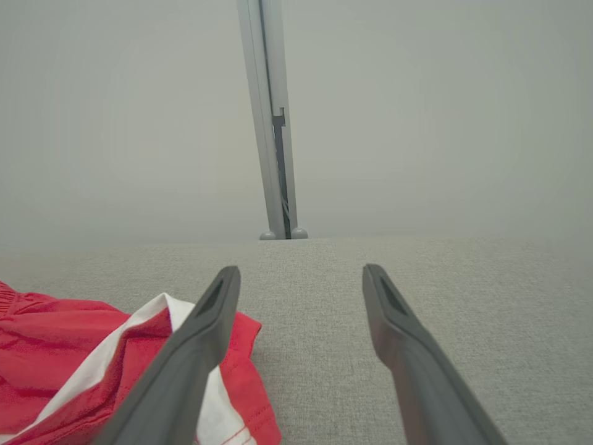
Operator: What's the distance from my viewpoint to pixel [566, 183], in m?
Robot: 0.623 m
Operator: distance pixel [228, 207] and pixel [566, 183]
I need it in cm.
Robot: 72.1 cm
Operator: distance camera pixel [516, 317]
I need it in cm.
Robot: 24.3 cm
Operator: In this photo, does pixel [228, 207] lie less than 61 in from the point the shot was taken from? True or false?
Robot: true
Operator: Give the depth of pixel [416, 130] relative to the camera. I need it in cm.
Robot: 60.9 cm
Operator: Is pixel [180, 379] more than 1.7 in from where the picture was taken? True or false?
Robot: true
